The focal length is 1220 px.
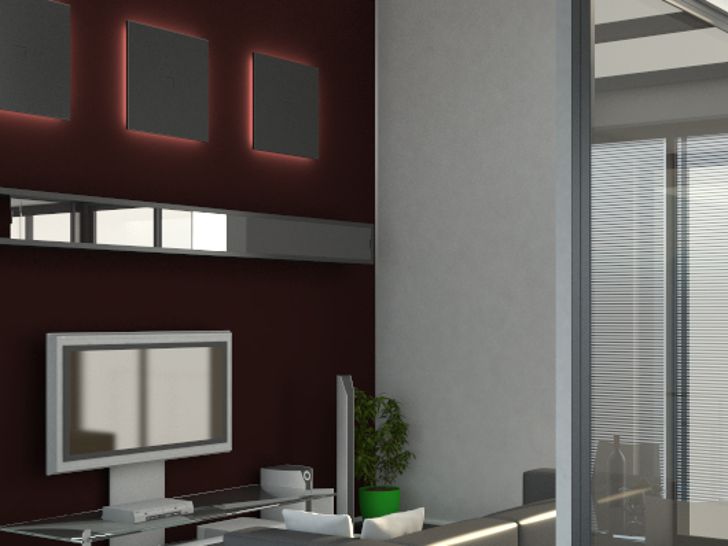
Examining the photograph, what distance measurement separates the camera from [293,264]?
8915 mm

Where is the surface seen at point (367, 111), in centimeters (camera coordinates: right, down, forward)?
(3, -126, 963)

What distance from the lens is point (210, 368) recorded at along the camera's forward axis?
7.99 m

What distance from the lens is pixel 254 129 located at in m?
8.56

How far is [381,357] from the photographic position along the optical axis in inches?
378

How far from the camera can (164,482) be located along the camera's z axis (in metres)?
7.83

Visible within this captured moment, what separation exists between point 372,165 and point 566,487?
254 inches

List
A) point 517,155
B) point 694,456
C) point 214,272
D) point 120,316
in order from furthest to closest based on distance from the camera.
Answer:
point 517,155, point 214,272, point 120,316, point 694,456

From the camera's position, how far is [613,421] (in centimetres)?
333

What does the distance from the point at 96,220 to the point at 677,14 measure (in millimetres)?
4615

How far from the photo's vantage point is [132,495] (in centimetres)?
761

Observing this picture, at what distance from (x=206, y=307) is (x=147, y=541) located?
62.0 inches

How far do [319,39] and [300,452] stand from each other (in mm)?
3070

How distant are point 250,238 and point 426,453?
2.33 metres

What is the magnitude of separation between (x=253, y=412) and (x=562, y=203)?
542 centimetres

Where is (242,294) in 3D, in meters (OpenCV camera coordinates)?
(-0.83, 0.15, 8.50)

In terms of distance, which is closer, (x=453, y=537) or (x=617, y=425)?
(x=617, y=425)

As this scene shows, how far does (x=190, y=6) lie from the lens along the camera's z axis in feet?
26.9

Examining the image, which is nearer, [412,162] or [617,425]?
[617,425]

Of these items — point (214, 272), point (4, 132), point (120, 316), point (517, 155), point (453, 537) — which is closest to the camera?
point (453, 537)

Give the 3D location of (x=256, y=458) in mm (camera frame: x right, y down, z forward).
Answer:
(-751, 1304, 8572)

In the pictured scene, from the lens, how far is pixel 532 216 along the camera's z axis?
345 inches
